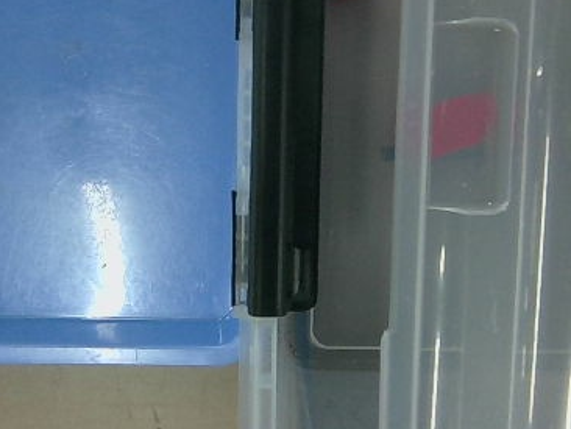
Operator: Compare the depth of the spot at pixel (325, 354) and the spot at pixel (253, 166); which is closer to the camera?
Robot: The spot at pixel (253, 166).
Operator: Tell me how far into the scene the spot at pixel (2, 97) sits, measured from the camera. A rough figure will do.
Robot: 47 cm.
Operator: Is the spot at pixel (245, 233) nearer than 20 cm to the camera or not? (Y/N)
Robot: N.
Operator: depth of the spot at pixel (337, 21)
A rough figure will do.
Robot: 48 cm.
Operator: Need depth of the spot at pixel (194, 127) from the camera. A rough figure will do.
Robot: 48 cm.
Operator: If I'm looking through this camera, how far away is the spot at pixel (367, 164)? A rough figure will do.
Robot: 49 cm.
